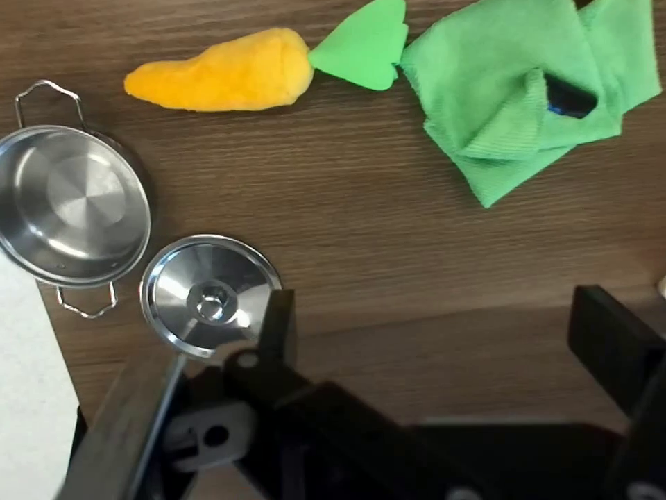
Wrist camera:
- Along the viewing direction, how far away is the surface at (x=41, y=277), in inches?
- 12.2 in, roughly.
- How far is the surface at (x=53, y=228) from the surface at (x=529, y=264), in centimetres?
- roughly 30.5 cm
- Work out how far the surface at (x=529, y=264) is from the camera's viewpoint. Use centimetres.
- Somewhere near 33.4 cm.
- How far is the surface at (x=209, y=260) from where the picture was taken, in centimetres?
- I'd estimate 33.2 cm.
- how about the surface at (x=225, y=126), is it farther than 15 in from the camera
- no
